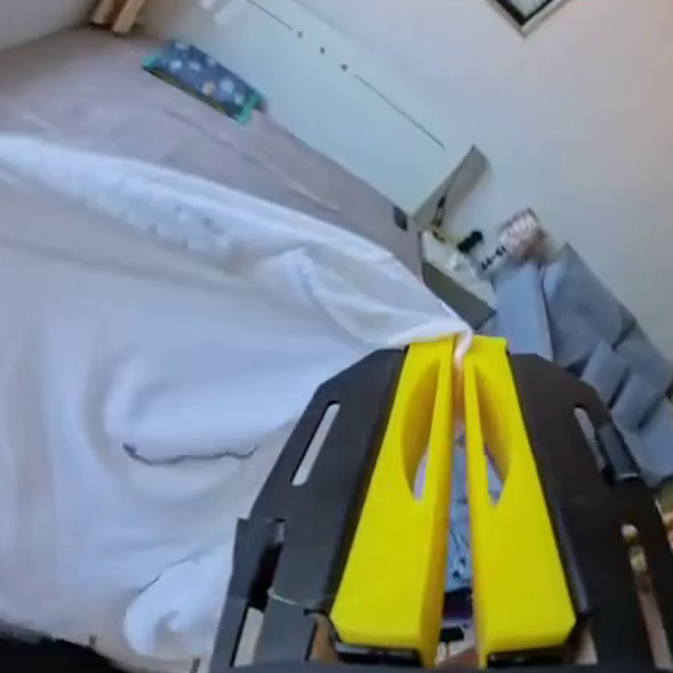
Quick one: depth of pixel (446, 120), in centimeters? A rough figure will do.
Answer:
Roughly 208 centimeters from the viewpoint.
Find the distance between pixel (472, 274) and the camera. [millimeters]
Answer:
2376 millimeters, roughly.
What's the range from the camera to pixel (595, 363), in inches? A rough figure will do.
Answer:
It's about 91 inches away.
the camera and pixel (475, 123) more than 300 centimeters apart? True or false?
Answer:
false
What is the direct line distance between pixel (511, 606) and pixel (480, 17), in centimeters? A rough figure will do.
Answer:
Somewhere around 243 centimeters.
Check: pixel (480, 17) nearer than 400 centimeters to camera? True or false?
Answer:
true
